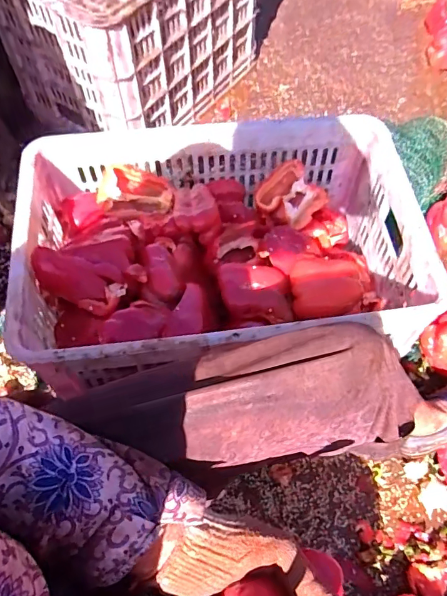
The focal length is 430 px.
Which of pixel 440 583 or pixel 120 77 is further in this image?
pixel 120 77

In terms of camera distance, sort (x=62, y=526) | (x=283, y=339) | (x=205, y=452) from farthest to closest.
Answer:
(x=283, y=339)
(x=205, y=452)
(x=62, y=526)

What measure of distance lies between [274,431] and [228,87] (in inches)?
42.63

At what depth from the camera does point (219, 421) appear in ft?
1.052

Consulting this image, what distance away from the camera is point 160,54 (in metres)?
0.978

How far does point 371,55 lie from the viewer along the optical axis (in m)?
1.339

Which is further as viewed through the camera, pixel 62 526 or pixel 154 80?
pixel 154 80

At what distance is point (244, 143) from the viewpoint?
70.3cm

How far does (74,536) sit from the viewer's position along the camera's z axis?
0.833ft

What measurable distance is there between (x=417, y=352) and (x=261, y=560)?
1.801ft

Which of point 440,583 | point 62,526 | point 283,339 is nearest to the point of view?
point 62,526

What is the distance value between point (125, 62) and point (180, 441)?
2.581ft

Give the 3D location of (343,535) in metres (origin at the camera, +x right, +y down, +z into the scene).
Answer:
(0.191, 0.379, 0.609)

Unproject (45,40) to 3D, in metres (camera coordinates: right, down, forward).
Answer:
(-0.334, -0.463, 0.957)

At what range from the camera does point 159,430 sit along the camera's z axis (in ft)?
1.036

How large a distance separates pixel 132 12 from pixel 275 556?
35.50 inches

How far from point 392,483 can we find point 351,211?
475 millimetres

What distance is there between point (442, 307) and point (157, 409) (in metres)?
0.360

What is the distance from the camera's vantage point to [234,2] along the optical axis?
1.106m

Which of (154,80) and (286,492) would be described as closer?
(286,492)

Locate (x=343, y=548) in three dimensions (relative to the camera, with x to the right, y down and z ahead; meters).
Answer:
(0.188, 0.394, 0.597)

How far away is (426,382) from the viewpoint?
741 millimetres

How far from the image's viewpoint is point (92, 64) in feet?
2.989
